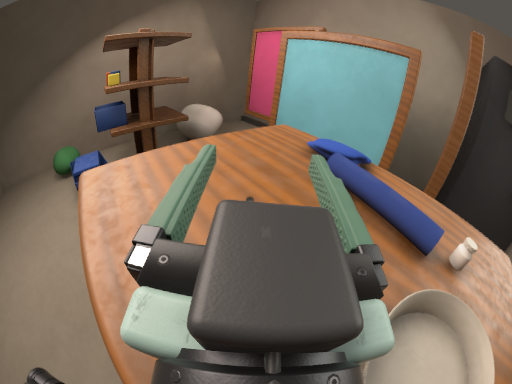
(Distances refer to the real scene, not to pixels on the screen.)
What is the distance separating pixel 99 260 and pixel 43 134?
291.9cm

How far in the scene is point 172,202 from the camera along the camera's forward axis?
9.5 cm

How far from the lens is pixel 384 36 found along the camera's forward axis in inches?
57.14

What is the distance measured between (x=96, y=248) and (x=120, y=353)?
0.516 ft

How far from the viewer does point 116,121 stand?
137.8cm

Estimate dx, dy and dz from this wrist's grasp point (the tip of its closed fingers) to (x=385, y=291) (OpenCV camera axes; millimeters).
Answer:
(174, 168, 44)

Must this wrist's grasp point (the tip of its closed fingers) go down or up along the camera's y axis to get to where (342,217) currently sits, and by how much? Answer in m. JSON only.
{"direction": "down", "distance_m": 0.043}

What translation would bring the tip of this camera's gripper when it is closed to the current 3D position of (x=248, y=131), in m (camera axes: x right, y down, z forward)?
(-0.033, -0.184, 0.511)

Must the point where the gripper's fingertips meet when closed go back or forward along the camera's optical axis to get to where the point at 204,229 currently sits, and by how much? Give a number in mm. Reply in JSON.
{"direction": "forward", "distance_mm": 115}

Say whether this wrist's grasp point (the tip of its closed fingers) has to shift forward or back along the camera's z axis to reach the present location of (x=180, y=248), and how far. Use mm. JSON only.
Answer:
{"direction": "back", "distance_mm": 104}

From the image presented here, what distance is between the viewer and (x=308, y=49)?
1.341 meters

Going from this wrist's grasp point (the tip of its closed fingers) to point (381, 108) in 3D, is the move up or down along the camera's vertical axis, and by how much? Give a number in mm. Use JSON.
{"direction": "up", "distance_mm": 564}

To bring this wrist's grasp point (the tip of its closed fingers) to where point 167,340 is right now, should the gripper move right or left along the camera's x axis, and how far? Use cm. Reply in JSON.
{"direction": "left", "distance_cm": 2.9}

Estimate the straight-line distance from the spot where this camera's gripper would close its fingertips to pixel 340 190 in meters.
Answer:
0.073

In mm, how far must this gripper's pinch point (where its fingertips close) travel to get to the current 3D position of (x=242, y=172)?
268

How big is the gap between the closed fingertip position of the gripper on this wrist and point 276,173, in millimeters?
281

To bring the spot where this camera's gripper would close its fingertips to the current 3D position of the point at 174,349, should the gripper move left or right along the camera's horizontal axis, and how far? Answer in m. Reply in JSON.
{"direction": "left", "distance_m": 0.026}

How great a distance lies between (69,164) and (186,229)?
2546 millimetres

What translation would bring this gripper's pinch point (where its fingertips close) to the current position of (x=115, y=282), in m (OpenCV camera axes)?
(-0.179, 0.140, 0.017)

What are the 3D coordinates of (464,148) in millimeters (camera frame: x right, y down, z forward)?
(1964, -410, 1087)
